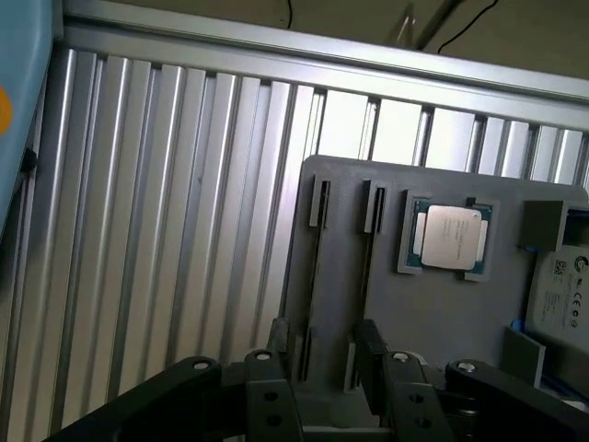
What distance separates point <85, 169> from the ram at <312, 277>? 19 cm
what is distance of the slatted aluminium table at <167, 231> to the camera 27 cm
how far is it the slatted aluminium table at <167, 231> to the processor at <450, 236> 20 cm
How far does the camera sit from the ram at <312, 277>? 26 cm
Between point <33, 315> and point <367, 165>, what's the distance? 27 cm
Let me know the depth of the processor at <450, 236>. 25 cm
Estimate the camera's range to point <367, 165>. 26 cm
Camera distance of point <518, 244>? 26 cm
